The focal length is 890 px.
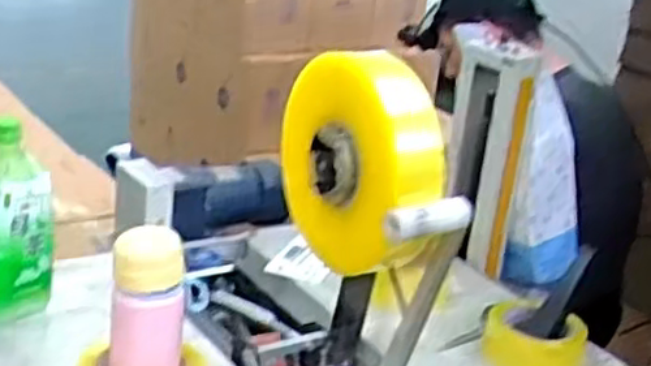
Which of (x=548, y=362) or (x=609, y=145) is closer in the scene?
(x=548, y=362)

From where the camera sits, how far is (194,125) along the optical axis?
290.9 cm

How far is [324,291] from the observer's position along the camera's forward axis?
1090 millimetres

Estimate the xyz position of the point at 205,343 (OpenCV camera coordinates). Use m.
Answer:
(-0.126, 0.168, 0.948)

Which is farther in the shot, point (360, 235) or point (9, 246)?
point (9, 246)

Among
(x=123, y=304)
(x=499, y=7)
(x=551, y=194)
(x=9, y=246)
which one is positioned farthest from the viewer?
(x=499, y=7)

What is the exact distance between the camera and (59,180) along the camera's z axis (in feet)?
5.505

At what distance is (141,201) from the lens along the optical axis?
1137 mm

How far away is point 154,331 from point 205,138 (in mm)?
2102

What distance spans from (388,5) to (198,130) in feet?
2.408

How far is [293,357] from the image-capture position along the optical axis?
102.2 cm

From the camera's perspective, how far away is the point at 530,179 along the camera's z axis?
1.153m

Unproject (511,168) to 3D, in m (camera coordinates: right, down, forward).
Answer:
(0.240, -0.018, 1.144)

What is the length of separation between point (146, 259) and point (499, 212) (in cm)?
55.0

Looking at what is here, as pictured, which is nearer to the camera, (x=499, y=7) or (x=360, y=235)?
(x=360, y=235)

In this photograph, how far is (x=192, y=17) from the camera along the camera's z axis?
9.315 feet

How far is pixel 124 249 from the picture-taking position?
778mm

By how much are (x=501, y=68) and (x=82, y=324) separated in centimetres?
57.9

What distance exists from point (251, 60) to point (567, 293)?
6.113 feet

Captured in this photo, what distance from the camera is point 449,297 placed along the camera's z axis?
114.3cm

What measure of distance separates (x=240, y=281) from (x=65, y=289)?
229 millimetres

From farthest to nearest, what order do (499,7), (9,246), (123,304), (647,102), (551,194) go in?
(647,102) > (499,7) > (551,194) > (9,246) > (123,304)

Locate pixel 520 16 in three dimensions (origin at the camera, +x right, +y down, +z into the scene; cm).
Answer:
(33.2, -28.5, 150.8)
